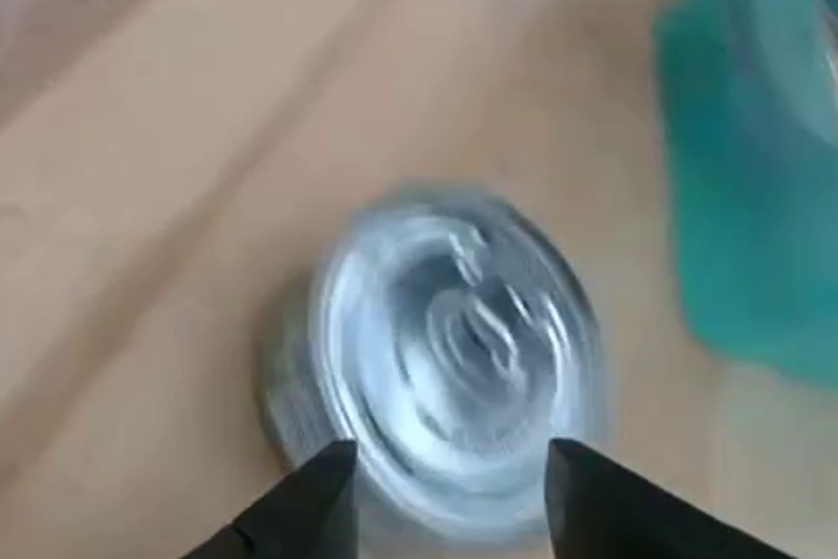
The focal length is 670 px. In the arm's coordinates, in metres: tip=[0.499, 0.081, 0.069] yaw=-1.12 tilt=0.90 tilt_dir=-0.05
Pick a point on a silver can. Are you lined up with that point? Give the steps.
Silver can: at (435, 348)
Where the gripper would land if lowered vertically: (376, 493)
Gap right in the picture ≈ 0.013 m
Gap up in the picture ≈ 0.031 m
Picture right, in the arm's axes = (cos(yaw), sin(yaw)) = (cos(-1.12), sin(-1.12)) = (0.436, -0.900)
Picture up, in the arm's axes = (-sin(yaw), cos(yaw)) = (0.900, 0.436)
Move = gap right × picture right + gap up × picture up = 0.013 × (0.436, -0.900) + 0.031 × (0.900, 0.436) = (0.034, 0.002) m
Goal = tip + move = (0.499, 0.081) + (0.034, 0.002) = (0.533, 0.083) m
Distance to move = √(0.034² + 0.002²) = 0.034 m
Lined up (within 0.02 m)? 0.034 ≥ 0.02, so no
